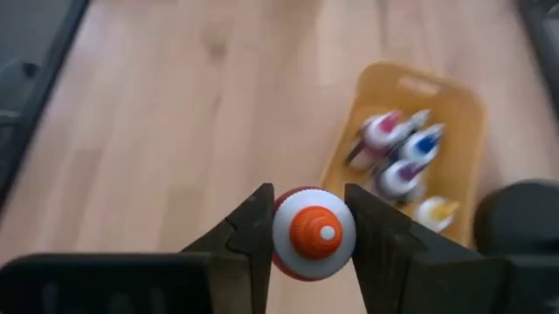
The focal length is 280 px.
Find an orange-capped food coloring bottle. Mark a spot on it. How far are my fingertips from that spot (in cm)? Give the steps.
Where the fingertips would meet: at (305, 204), depth ≈ 10.9 cm
Orange-capped food coloring bottle: at (313, 227), depth ≈ 8.1 cm
Forward = object depth - fingertip depth = 8.1 - 10.9 = -2.8 cm
Right of the fingertips ≈ -0.1 cm
Down from the fingertips ≈ 0.2 cm
Straight-line distance = sqrt(forward^2 + right^2 + down^2) = sqrt((-2.8)^2 + (-0.1)^2 + 0.2^2) = 2.8 cm
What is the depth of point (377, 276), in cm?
7.4
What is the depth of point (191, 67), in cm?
41.4
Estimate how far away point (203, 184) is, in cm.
34.9
